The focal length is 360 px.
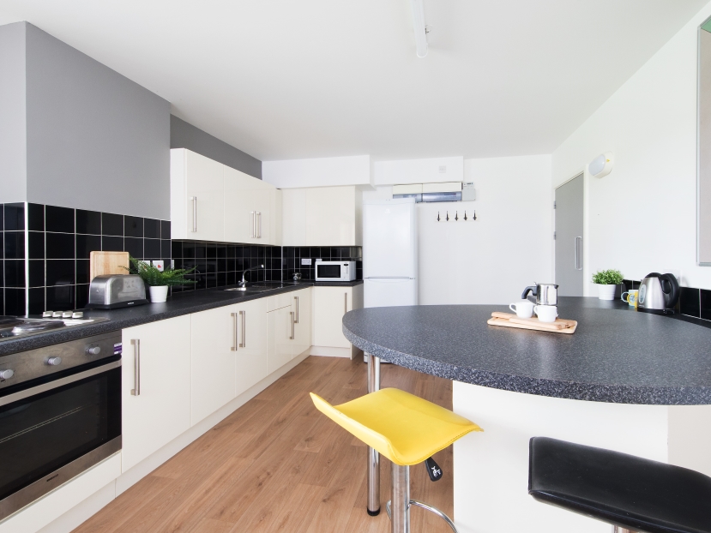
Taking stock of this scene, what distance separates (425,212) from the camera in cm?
461

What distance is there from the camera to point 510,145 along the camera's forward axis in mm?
3841

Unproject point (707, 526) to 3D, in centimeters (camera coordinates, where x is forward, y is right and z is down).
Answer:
(56, 60, 44)

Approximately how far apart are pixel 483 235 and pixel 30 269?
13.6ft

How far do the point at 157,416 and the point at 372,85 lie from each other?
2.48 meters

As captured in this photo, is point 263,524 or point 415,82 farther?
point 415,82

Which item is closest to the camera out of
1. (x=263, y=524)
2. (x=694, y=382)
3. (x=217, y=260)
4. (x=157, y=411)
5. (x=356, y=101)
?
(x=694, y=382)

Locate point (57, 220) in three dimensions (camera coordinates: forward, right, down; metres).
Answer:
(2.01, -1.58, -0.24)

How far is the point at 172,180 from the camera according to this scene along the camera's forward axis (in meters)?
2.79

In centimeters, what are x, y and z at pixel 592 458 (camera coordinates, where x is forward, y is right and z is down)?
(78, 55, 45)

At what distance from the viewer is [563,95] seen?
263 cm

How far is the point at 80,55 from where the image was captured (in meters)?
2.16

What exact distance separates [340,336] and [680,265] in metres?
3.11

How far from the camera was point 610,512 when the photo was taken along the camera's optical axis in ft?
1.96

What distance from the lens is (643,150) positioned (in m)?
2.12

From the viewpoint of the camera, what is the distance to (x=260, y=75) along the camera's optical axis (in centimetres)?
244

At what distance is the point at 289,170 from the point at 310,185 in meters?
0.33

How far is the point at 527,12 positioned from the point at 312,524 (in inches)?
104

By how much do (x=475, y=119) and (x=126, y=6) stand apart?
2.55 metres

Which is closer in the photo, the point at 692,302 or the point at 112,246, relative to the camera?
the point at 692,302

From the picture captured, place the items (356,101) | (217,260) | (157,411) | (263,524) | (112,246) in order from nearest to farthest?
(263,524), (157,411), (112,246), (356,101), (217,260)

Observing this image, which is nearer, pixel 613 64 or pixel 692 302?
pixel 692 302

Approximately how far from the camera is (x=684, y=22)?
179 cm
